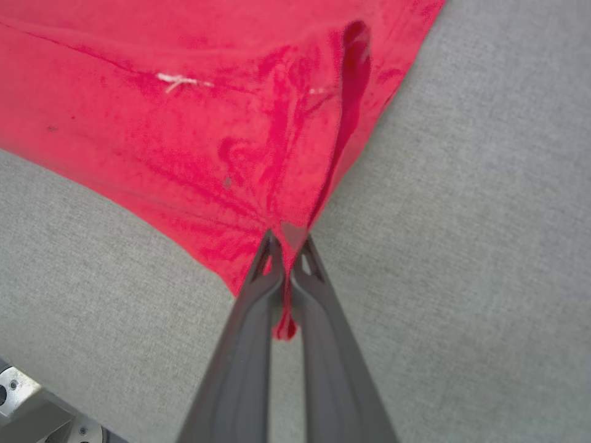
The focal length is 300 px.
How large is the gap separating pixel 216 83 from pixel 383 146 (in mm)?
98

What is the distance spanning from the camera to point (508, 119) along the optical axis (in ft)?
0.535

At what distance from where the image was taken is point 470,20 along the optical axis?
170 mm

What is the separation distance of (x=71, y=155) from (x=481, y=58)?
239 millimetres

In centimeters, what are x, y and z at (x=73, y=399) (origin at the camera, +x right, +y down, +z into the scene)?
(-13.6, 10.9, 17.4)

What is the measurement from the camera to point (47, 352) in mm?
174

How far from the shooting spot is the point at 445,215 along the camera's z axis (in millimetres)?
159

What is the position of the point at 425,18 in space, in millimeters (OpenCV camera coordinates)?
(73, -114, 167)

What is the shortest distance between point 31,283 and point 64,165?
0.075 metres

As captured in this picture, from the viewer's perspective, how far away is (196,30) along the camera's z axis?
16.8 cm

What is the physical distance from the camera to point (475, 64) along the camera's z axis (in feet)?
0.547

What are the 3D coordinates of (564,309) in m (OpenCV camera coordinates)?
(0.138, 0.045, 0.155)

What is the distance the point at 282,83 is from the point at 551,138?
5.82 inches

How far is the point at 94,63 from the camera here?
16.9 centimetres

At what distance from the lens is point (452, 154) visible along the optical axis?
16.1cm

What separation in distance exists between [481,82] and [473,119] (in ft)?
0.074

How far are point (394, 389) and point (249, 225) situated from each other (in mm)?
113

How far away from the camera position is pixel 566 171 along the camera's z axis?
0.526 ft
